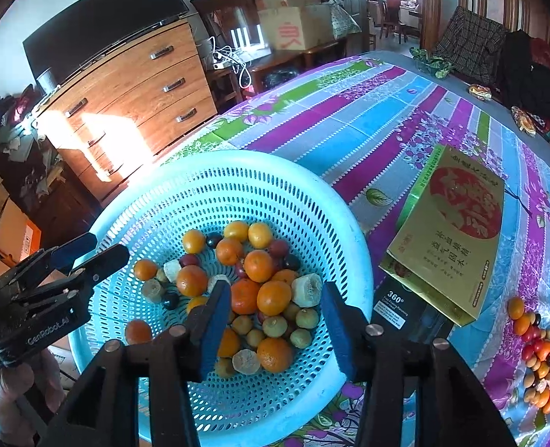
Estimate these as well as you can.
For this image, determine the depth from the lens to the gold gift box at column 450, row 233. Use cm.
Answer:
18.8
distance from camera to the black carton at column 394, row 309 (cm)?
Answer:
18.6
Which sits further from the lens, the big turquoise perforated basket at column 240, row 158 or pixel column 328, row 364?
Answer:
big turquoise perforated basket at column 240, row 158
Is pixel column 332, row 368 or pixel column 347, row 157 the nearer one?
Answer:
pixel column 332, row 368
